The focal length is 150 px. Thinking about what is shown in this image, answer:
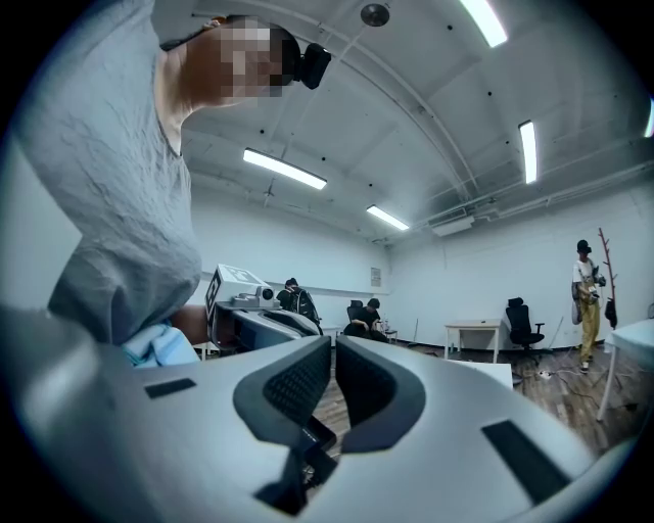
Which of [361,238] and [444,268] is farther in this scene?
[361,238]

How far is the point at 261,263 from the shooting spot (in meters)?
3.074

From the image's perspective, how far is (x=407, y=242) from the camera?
4.629m

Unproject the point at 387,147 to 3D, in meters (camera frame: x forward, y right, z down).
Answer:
(2.100, 0.908, -1.818)

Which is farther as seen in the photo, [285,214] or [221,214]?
[285,214]

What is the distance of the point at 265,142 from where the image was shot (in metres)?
2.027

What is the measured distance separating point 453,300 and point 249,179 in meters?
5.394

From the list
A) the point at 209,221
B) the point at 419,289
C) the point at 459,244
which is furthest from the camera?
the point at 419,289

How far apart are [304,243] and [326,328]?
199.9cm

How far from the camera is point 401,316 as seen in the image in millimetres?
4367

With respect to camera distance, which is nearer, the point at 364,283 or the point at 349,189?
the point at 349,189

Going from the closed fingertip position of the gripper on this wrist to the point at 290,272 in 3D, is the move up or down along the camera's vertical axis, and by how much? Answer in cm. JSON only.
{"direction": "down", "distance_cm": 22.8}

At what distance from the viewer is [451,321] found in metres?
3.123

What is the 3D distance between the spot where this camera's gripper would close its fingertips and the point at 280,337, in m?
0.057

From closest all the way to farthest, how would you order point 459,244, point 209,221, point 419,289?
point 209,221 < point 459,244 < point 419,289

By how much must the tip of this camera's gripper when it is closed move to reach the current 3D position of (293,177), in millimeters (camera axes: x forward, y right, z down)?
(1992, -555, -1278)

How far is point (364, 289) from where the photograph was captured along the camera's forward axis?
435.8 centimetres

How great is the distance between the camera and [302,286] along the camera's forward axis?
347.3cm

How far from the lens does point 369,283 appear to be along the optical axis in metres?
4.491

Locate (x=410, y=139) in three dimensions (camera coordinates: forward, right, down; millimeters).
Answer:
(1892, 1223, -1876)

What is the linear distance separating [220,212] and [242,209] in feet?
1.579

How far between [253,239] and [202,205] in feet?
4.372

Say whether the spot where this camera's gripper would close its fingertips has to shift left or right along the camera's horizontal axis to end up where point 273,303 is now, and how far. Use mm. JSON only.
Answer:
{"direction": "left", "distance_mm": 84}

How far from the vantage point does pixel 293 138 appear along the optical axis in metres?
2.010

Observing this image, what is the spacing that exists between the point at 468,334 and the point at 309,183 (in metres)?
4.580

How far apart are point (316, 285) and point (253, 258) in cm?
153.6

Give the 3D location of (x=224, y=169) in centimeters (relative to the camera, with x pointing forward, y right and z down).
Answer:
(241.1, -210.4, -177.9)
